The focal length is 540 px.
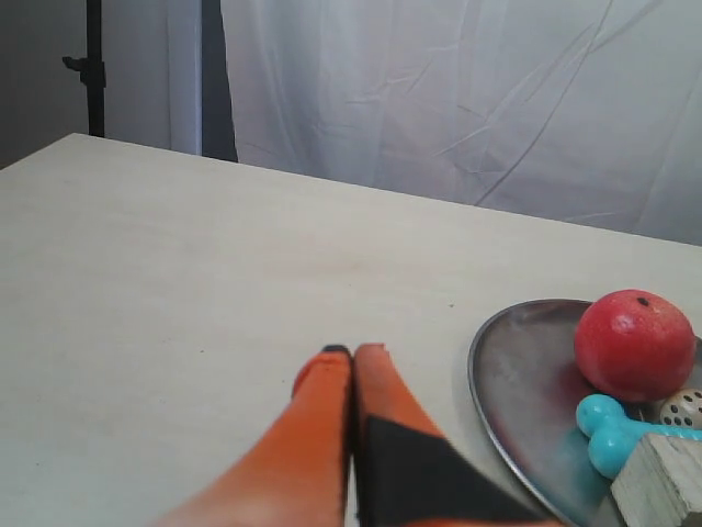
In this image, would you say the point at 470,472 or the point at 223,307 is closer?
the point at 470,472

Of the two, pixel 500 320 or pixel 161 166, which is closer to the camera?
pixel 500 320

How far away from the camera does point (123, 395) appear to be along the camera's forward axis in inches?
14.04

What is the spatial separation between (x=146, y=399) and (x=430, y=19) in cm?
61.1

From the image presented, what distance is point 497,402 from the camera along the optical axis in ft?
1.29

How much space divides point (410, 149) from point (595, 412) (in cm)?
52.6

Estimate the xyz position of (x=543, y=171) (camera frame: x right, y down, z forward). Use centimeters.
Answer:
(29.6, -10.3, 82.5)

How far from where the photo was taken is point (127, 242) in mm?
517

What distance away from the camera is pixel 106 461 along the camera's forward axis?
12.35 inches

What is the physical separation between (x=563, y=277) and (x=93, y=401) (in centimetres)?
45.7

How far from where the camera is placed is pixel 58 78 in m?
0.97

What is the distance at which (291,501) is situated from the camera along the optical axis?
0.207ft

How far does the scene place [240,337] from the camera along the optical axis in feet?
1.38

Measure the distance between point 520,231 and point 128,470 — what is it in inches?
19.94

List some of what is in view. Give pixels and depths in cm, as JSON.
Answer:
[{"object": "dark stand", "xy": [94, 66], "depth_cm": 88.6}]

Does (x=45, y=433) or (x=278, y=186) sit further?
(x=278, y=186)

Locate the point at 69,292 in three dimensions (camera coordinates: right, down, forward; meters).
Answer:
(-0.226, 0.043, 0.440)

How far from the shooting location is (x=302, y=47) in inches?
31.07
